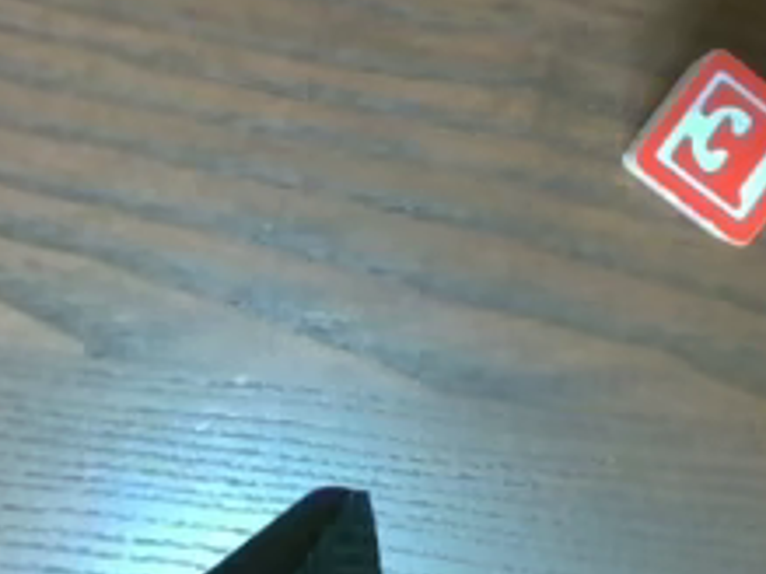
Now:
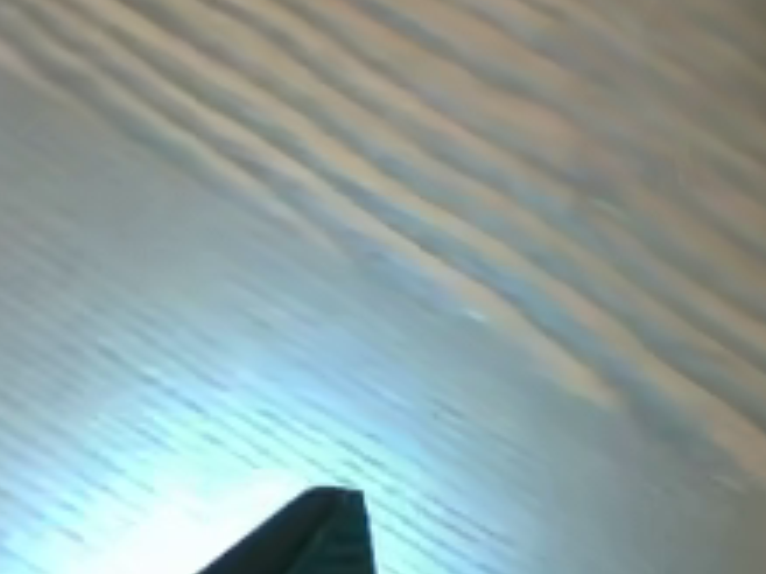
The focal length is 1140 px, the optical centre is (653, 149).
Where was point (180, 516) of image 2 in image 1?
out of view
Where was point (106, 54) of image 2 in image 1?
out of view
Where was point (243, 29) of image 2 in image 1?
out of view
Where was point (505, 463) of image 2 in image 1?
out of view
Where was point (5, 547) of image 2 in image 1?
out of view
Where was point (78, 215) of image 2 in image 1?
out of view
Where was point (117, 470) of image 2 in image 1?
out of view
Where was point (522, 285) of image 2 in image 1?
out of view
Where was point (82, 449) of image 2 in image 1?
out of view
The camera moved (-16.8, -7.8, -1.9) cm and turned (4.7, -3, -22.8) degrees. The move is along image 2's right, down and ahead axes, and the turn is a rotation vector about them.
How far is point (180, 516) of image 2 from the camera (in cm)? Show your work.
Same point in image 1: out of view, so can't triangulate
Depth by eye ≈ 26.0 cm
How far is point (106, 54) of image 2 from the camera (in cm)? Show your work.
Same point in image 1: out of view, so can't triangulate
Depth by eye ≈ 26.6 cm
